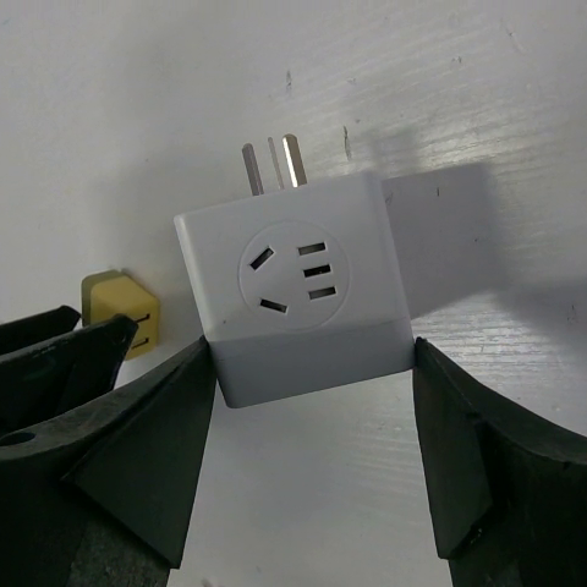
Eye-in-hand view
In the photo, the white cube socket adapter appears, relative to the yellow plug, more to the right.
In distance from the camera, the yellow plug compared with the white cube socket adapter is farther.
